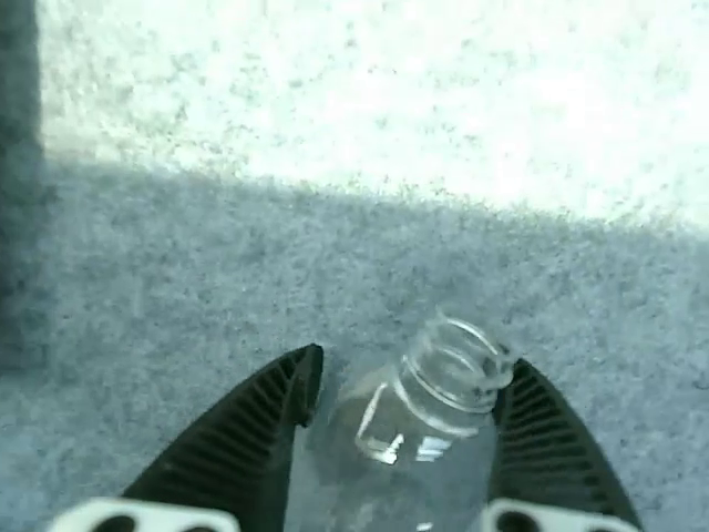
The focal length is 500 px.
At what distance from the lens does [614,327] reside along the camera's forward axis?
5.76 inches

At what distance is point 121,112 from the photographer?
0.125 metres

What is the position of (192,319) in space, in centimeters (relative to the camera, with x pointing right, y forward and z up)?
(-5.0, 14.4, -1.5)

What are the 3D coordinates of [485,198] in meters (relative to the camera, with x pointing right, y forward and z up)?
(0.032, 0.133, 0.018)

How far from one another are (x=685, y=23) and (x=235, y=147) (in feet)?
0.375

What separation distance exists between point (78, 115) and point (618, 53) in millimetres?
134

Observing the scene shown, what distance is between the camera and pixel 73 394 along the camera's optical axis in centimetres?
15.2

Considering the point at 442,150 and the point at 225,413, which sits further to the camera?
the point at 442,150

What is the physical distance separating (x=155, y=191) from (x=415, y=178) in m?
0.068

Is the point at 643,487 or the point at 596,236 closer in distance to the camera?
the point at 596,236

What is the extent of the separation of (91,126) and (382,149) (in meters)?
0.073

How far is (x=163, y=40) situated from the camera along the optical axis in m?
0.119

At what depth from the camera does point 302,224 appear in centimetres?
13.5

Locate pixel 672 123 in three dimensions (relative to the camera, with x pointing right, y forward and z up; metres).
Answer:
(0.078, 0.127, 0.036)

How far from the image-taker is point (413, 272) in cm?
14.0

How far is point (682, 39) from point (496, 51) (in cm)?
4.5

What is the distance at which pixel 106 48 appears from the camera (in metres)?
0.120

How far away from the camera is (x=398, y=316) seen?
14.4 cm

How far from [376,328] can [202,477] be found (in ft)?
0.233

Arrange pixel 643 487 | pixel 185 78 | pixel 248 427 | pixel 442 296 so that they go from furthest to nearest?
pixel 643 487 → pixel 442 296 → pixel 185 78 → pixel 248 427

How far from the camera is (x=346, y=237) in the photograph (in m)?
0.136

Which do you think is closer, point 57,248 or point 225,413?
point 225,413

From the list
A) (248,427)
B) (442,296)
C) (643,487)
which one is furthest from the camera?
(643,487)
